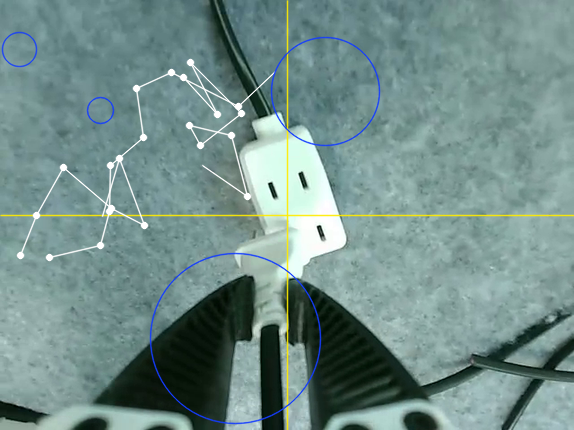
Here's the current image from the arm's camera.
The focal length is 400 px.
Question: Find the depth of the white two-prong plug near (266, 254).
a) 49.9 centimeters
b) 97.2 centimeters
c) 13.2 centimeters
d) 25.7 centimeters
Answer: c)

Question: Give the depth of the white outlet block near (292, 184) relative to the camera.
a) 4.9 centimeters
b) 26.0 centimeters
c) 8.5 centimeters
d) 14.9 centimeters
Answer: d)

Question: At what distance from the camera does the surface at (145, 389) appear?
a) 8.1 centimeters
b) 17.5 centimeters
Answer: a)

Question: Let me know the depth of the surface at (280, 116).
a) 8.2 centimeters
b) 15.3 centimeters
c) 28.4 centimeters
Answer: b)

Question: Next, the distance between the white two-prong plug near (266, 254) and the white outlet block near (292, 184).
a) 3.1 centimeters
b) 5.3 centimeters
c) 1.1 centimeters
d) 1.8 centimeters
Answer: a)

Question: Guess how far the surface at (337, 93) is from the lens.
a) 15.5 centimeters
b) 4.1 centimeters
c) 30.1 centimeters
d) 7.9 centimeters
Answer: a)

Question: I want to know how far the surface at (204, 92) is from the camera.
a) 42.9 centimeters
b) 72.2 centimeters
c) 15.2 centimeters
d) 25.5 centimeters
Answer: c)

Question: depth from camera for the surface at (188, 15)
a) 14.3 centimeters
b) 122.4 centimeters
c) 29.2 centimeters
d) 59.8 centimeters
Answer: a)

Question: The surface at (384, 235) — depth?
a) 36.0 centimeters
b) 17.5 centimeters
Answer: b)

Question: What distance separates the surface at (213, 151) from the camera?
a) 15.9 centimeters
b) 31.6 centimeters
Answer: a)

